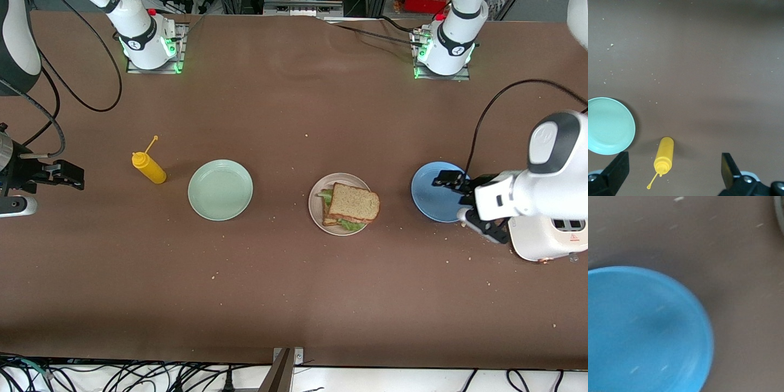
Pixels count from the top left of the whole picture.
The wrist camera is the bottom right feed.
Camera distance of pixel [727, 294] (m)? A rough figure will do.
I'd estimate 0.41m.
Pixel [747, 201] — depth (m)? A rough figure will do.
The depth is 0.38m.
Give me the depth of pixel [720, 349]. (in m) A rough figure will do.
0.44m from the camera.
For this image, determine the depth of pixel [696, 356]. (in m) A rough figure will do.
I'd estimate 0.41m.
